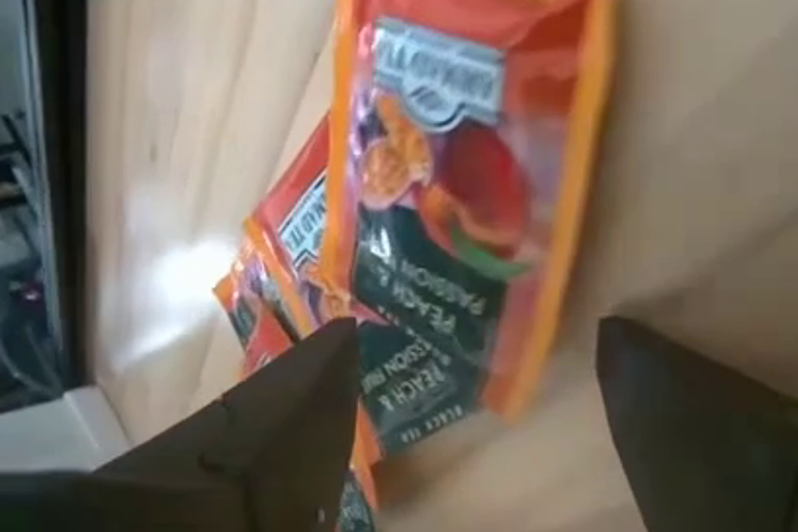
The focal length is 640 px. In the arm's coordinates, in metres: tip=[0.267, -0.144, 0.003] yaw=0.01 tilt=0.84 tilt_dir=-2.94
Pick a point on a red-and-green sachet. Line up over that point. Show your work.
Red-and-green sachet: at (464, 184)
Spot straight below the gripper: (521, 325)
Gap right in the picture ~ -0.016 m
Gap up in the picture ~ 0.023 m
Picture right, in the arm's axes = (cos(yaw), sin(yaw)) = (cos(0.01), sin(0.01)) = (1.000, 0.010)
Picture up, in the arm's axes = (-sin(yaw), cos(yaw)) = (-0.010, 1.000)
Move = gap right * picture right + gap up * picture up = -0.016 * (1.000, 0.010) + 0.023 * (-0.010, 1.000) = (-0.016, 0.023) m
Goal = tip + move = (0.267, -0.144) + (-0.016, 0.023) = (0.251, -0.121) m
Length of the move = sqrt((-0.016)**2 + 0.023**2) = 0.028 m
Already lined up (within 0.02 m)? 0.028 >= 0.02, so no
